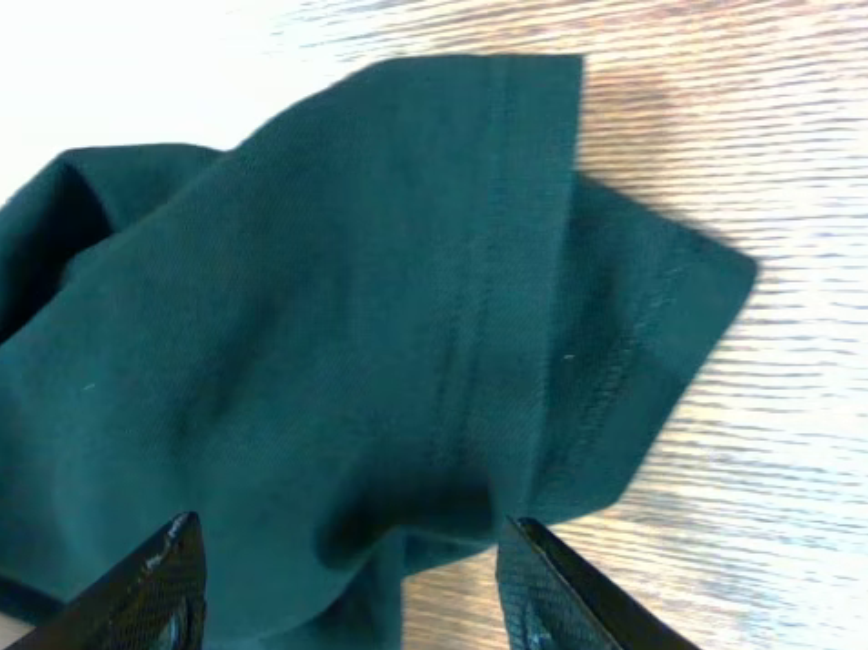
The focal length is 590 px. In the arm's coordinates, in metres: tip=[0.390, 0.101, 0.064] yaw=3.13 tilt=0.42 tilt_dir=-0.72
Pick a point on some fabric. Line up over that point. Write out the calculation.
Fabric: at (341, 335)
Spot straight below the gripper: (428, 448)
Gap right in the picture ~ -0.019 m
Gap up in the picture ~ 0.026 m
Picture right, in the arm's axes = (cos(yaw), sin(yaw)) = (cos(3.13), sin(3.13)) = (-1.000, 0.012)
Picture up, in the arm's axes = (-sin(yaw), cos(yaw)) = (-0.012, -1.000)
Move = gap right * picture right + gap up * picture up = -0.019 * (-1.000, 0.012) + 0.026 * (-0.012, -1.000) = (0.019, -0.026) m
New position = tip + move = (0.390, 0.101) + (0.019, -0.026) = (0.409, 0.075) m
Distance to move = sqrt(0.019**2 + (-0.026)**2) = 0.032 m
Already lined up (within 0.02 m)? 0.032 >= 0.02, so no
